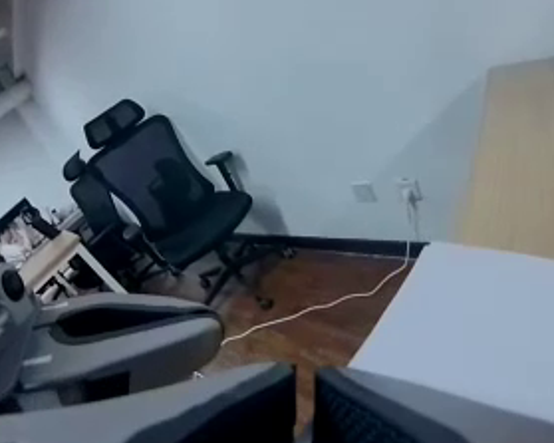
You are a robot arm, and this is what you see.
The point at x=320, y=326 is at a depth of 49.8 inches.
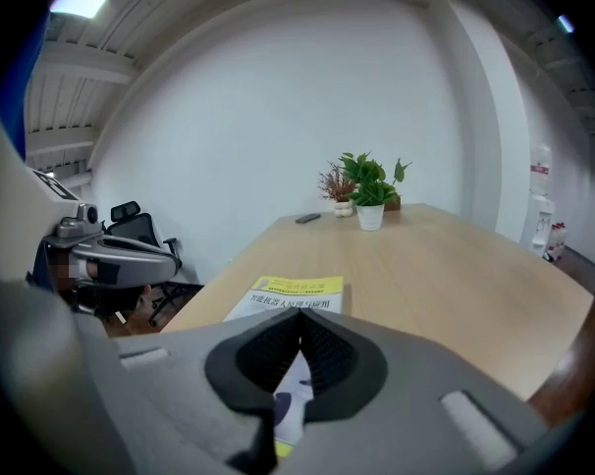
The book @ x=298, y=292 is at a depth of 10.6 inches.
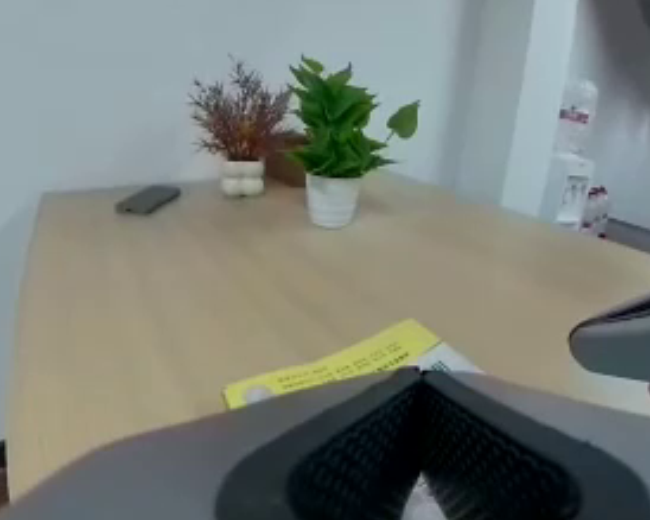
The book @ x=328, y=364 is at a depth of 12.5 inches.
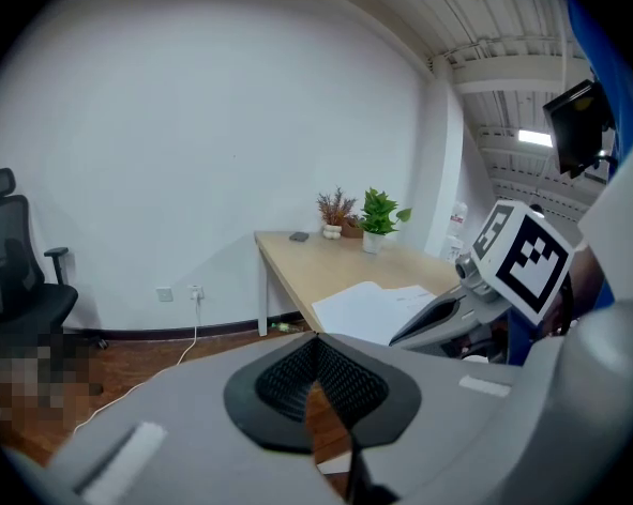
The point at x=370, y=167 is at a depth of 43.9 inches.
